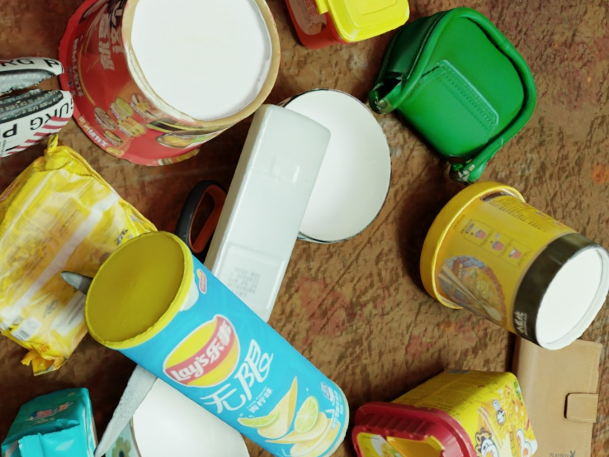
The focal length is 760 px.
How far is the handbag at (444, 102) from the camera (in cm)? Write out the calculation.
Endpoints: (396, 31), (516, 134)
Real size: about 13.8 cm
Apparent size = sqrt((516 - 396)^2 + (134 - 31)^2) = 158 px
Distance = focal length * real size / apparent size = 760 * 13.8 / 158 = 66.4 cm
